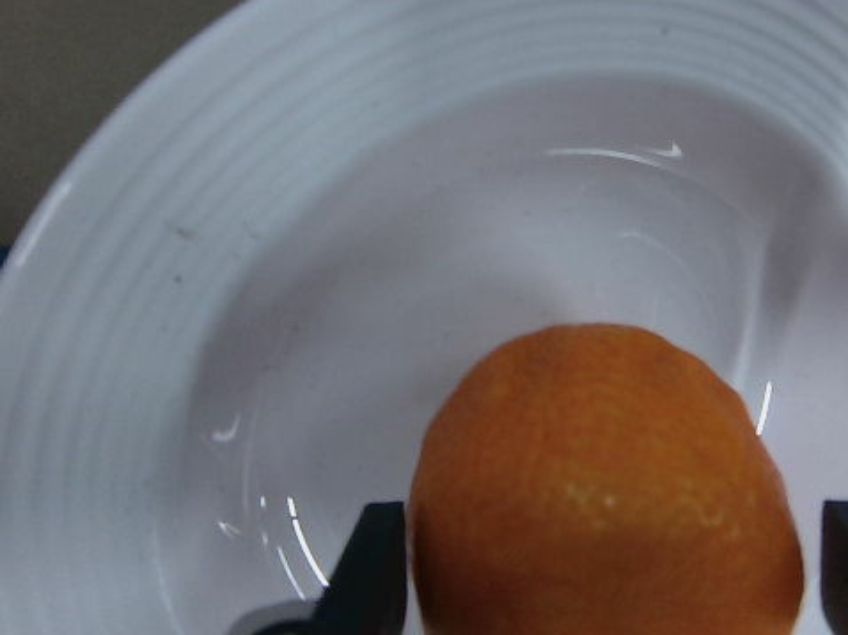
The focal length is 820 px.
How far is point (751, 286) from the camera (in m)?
0.199
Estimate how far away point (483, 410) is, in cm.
15.2
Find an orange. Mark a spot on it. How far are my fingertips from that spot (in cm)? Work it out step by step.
Where the fingertips would meet: pixel (607, 535), depth ≈ 16.0 cm
Orange: pixel (600, 520), depth ≈ 13.1 cm
Forward = object depth − fingertip depth = 13.1 − 16.0 = -2.9 cm
Right of the fingertips ≈ -0.3 cm
Down from the fingertips ≈ -1.3 cm
Total distance = √(forward² + right² + down²) = √((-2.9)² + (-0.3)² + (-1.3)²) = 3.2 cm
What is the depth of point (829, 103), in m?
0.168
